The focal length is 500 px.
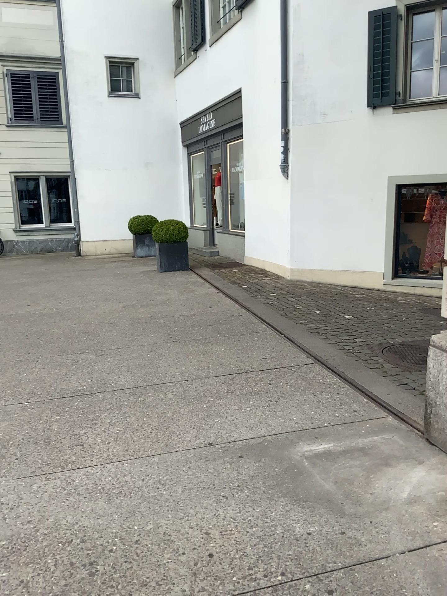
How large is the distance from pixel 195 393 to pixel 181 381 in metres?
0.28

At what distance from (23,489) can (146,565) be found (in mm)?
940

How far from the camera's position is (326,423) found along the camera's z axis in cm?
312

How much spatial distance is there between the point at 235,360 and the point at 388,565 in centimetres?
258

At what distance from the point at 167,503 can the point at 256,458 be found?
1.94 ft

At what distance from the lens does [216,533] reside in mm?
2150

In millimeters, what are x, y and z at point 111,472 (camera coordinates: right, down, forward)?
(-600, 981, 2684)

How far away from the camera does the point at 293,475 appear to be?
2.57m

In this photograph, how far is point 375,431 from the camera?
299 cm

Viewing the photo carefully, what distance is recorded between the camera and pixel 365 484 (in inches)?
96.3

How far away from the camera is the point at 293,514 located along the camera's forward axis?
2248 millimetres

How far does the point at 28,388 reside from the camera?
3965 mm

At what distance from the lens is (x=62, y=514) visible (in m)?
2.34

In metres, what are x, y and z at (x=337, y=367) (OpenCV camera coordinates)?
(0.94, 0.62, 4.04)

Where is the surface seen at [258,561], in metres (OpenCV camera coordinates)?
(0.14, 1.08, 1.98)

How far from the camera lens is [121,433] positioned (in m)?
3.14
